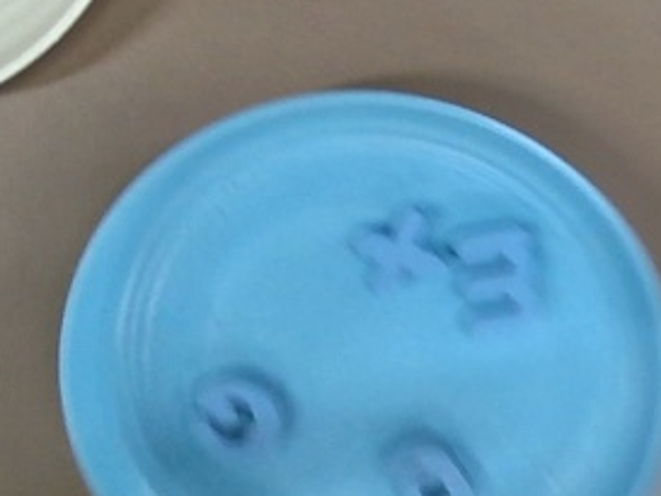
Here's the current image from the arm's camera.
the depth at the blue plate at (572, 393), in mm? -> The depth is 311 millimetres.
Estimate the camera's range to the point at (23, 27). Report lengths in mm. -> The depth is 291 millimetres.
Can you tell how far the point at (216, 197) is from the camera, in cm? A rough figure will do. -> Roughly 31 centimetres.
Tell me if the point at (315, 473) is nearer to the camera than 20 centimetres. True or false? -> False
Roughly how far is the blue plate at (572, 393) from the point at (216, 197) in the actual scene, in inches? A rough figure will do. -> Close to 5 inches.
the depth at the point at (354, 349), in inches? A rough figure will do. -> 13 inches.
